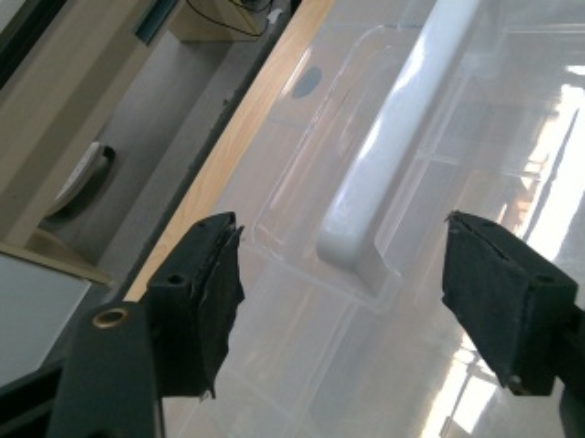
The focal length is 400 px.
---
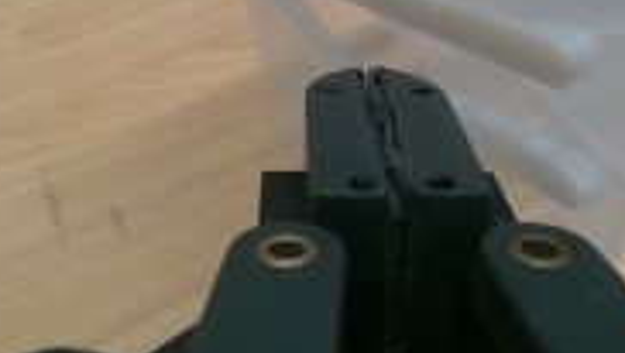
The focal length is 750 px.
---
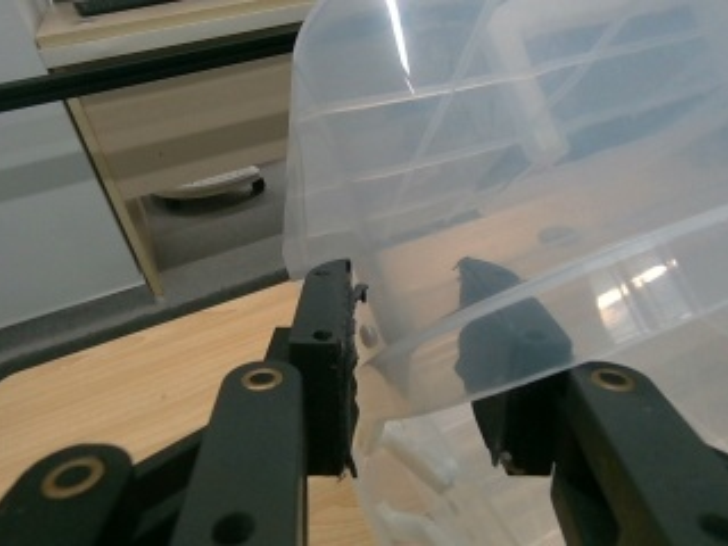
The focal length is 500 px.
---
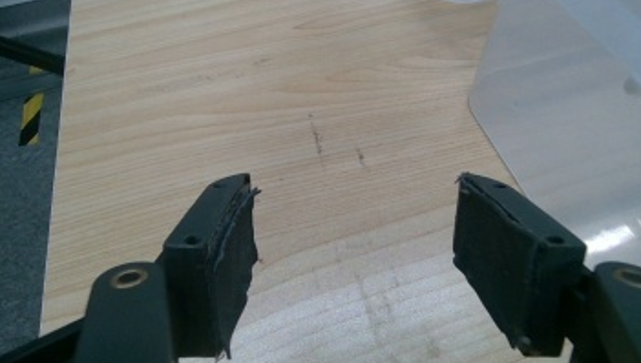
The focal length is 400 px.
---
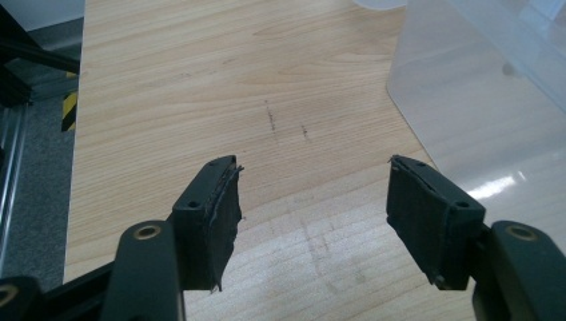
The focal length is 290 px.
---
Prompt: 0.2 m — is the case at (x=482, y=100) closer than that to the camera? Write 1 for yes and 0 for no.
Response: 1

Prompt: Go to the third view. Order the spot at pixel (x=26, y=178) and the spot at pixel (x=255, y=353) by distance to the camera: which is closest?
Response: The spot at pixel (x=255, y=353).

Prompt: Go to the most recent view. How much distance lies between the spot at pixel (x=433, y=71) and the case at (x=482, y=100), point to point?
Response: 0.037 m.

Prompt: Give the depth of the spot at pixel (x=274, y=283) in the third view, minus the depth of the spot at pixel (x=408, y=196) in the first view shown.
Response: 1.150 m.

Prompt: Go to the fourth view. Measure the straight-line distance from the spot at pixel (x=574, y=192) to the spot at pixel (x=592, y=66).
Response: 0.054 m.

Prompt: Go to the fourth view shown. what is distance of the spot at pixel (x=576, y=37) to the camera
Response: 0.141 m.

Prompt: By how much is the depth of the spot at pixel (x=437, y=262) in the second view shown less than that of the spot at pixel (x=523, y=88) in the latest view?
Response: 0.027 m.

